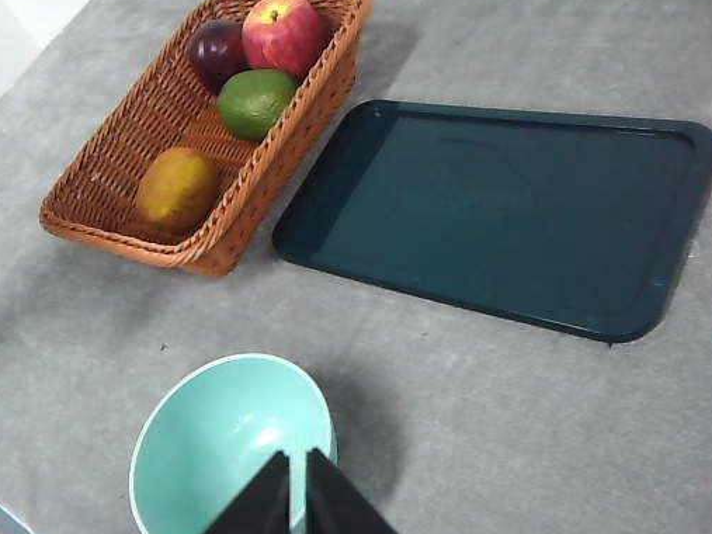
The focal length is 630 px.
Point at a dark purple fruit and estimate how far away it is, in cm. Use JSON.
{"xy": [216, 45], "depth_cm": 54.4}
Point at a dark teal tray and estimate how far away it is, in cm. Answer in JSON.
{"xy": [554, 221], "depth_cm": 40.1}
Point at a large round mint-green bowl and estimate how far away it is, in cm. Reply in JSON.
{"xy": [247, 405], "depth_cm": 39.4}
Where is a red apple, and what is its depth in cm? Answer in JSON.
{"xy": [285, 38], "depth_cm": 50.7}
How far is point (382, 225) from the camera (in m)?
0.453
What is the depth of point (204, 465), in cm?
38.7
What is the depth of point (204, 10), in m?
0.596
